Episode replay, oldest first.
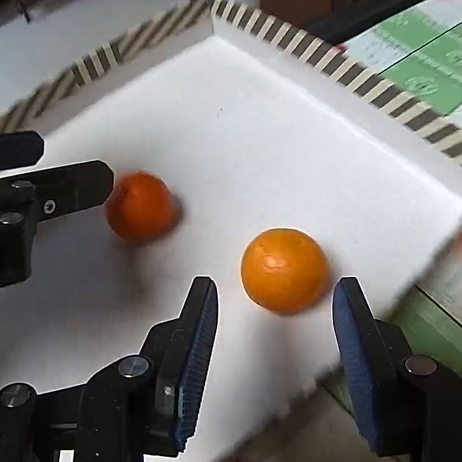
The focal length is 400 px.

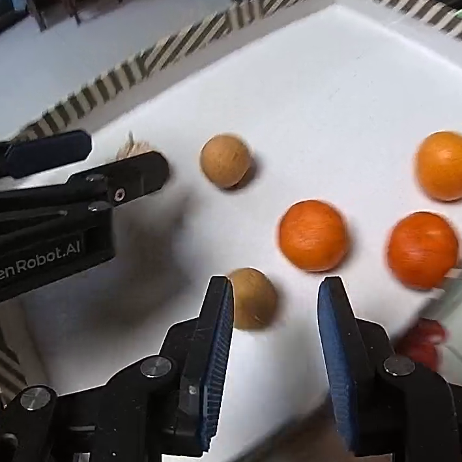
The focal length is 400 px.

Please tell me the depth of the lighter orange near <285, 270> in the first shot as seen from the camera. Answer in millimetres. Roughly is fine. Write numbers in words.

One hundred forty-six millimetres.

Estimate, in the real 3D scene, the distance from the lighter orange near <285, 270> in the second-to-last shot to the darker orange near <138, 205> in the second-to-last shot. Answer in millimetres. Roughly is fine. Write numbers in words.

Seventy-four millimetres.

